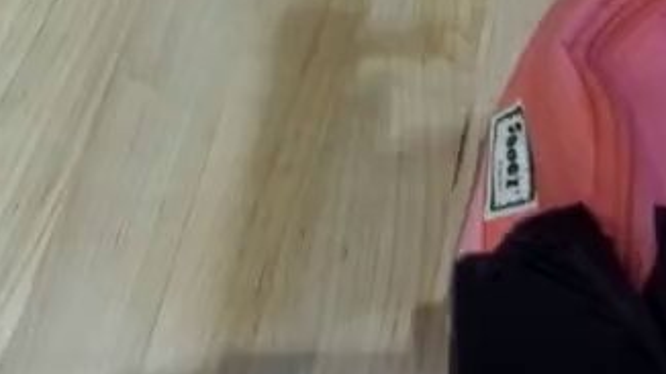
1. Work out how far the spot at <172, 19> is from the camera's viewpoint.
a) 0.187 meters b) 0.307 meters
b
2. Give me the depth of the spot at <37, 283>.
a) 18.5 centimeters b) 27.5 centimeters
b
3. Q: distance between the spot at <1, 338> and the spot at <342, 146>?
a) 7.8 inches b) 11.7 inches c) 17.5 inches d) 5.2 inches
d
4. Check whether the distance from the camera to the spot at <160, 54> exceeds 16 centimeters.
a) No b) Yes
b
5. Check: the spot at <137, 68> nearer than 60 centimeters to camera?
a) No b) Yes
b
